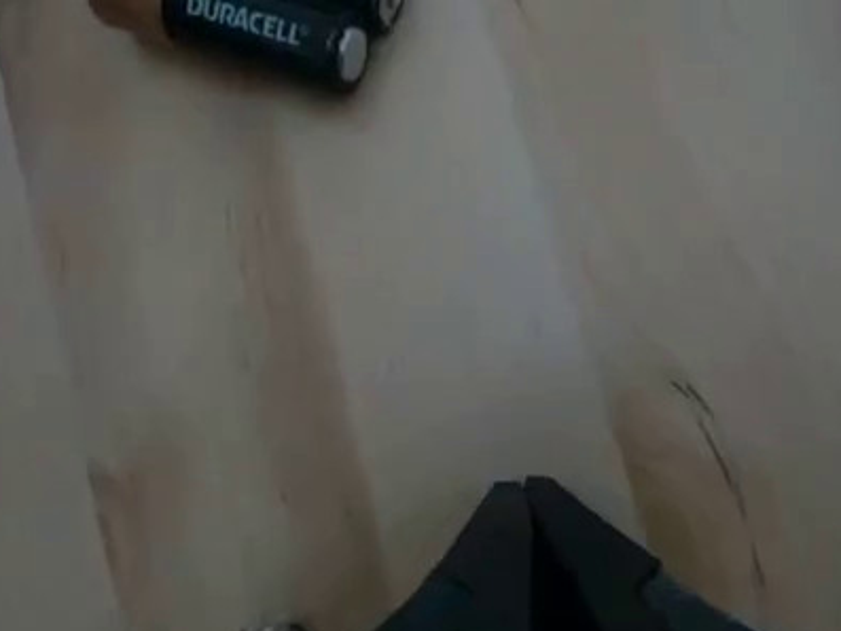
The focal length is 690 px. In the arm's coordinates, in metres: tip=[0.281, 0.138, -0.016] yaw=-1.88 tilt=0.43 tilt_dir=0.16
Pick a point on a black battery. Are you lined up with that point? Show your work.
Black battery: at (274, 34)
Going straight down, the gripper lands at: (515, 503)
Error right in the image ≈ -0.036 m
Error up in the image ≈ 0.073 m
Image right, in the arm's axes = (cos(yaw), sin(yaw)) = (cos(-1.88), sin(-1.88)) = (-0.304, -0.953)
Image up, in the arm's axes = (-sin(yaw), cos(yaw)) = (0.953, -0.304)
Move = error right · image right + error up · image up = -0.036 · (-0.304, -0.953) + 0.073 · (0.953, -0.304) = (0.081, 0.012) m
New position = tip + move = (0.281, 0.138) + (0.081, 0.012) = (0.362, 0.150) m
Distance to move = √(0.081² + 0.012²) = 0.082 m
Lined up (within 0.02 m)? 0.082 ≥ 0.02, so no
